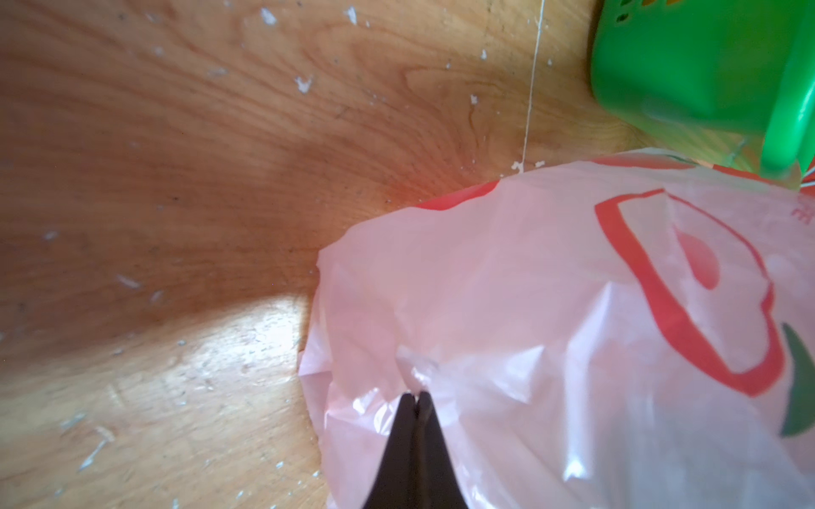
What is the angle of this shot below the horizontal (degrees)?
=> 50
